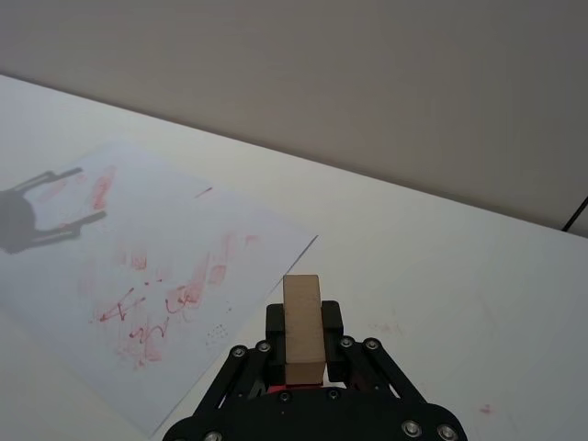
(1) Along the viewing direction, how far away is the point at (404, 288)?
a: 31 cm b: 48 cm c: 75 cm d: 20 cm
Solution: a
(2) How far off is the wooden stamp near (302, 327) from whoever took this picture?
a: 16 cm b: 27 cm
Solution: a
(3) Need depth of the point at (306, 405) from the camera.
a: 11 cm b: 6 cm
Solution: a
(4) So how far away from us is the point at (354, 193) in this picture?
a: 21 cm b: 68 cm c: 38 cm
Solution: c
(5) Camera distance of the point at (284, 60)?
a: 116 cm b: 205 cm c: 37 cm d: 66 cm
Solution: c
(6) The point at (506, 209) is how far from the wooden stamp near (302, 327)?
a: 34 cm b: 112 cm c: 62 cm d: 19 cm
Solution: a
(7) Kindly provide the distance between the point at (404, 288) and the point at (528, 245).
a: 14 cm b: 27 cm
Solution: a
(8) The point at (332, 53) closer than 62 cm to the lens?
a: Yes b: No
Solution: a
